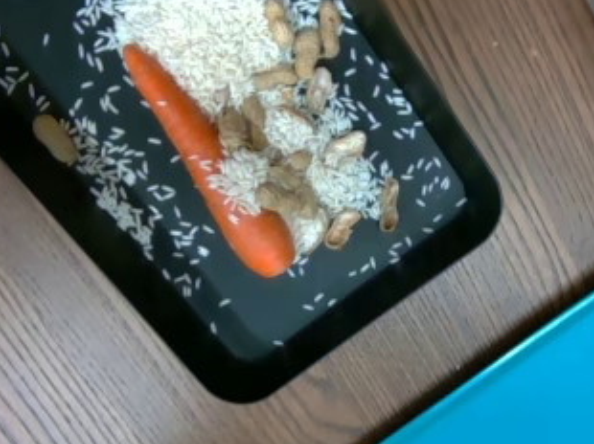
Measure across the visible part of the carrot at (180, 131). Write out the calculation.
Real span ≈ 13.6 cm
Edge pixels: (123, 53), (285, 271)
Span in the image = √((285 − 123)² + (271 − 53)²) = 272 px
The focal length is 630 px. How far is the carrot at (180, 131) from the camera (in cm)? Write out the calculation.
Depth = focal length × real span ÷ span in the image = 630 × 13.6 ÷ 272 = 31.5 cm
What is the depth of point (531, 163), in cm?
35.3
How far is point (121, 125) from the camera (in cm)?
32.6
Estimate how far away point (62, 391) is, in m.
0.37
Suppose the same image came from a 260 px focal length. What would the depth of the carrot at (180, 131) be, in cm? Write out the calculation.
Depth = focal length × real span ÷ span in the image = 260 × 13.6 ÷ 272 = 13.0 cm
